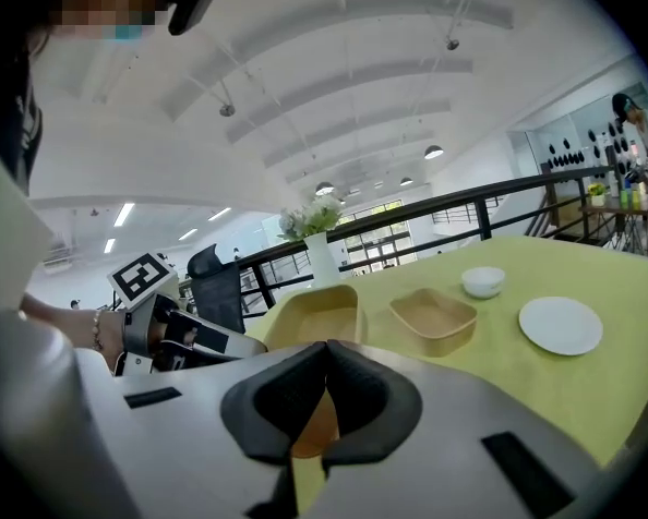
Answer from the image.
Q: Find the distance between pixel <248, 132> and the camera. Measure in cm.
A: Approximately 277.6 cm.
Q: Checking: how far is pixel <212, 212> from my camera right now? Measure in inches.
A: Approximately 168.5 in.
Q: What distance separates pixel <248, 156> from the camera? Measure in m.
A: Approximately 3.499 m.
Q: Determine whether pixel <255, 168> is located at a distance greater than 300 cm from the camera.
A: Yes.
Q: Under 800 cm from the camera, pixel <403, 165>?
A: Yes.
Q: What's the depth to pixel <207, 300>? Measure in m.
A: Approximately 0.919 m.
